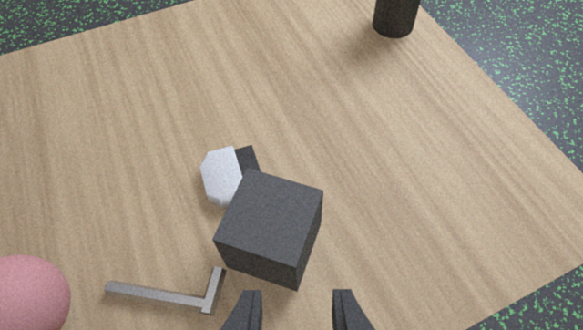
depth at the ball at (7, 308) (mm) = 159
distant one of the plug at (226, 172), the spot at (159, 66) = spot at (159, 66)
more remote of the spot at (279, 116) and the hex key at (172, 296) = spot at (279, 116)
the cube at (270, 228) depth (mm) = 174
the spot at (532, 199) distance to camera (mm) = 218
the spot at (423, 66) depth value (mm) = 273
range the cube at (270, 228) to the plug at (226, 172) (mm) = 59
